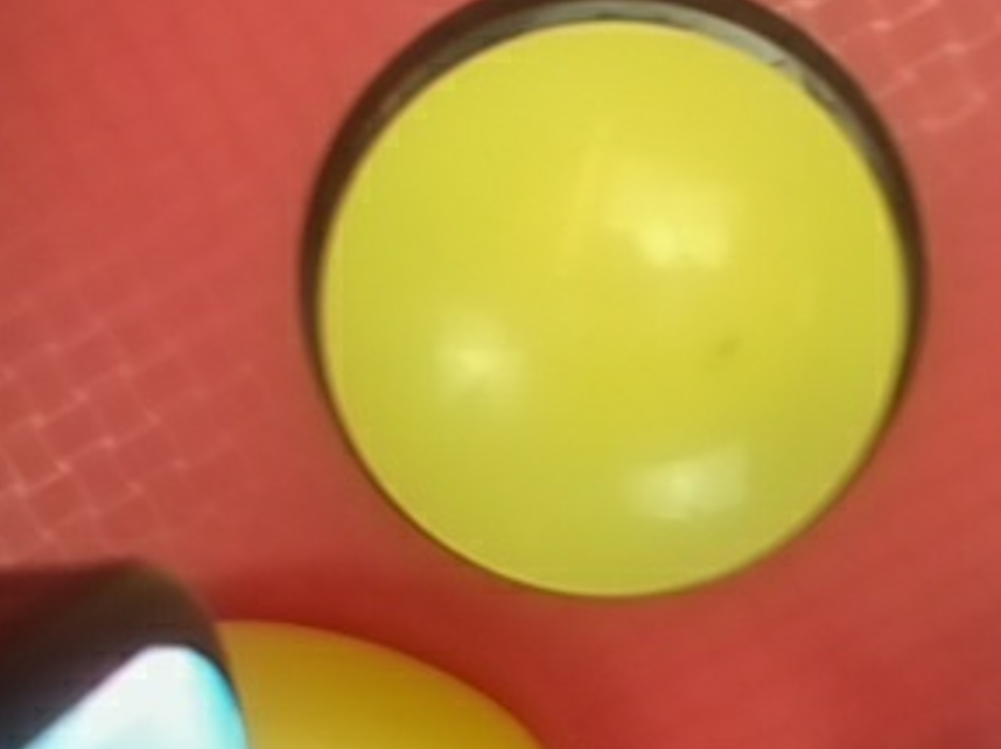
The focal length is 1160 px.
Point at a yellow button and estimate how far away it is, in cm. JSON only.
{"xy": [614, 271], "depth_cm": 13.4}
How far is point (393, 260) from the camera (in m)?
0.14
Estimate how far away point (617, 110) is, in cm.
13.4
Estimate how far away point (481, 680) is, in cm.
17.6
